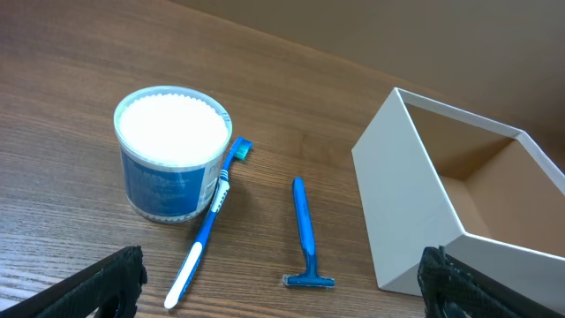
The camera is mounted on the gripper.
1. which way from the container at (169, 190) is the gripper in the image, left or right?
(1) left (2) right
(2)
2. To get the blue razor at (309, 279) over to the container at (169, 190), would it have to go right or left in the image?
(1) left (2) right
(1)
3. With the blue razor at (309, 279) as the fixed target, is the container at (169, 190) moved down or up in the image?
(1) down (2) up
(1)
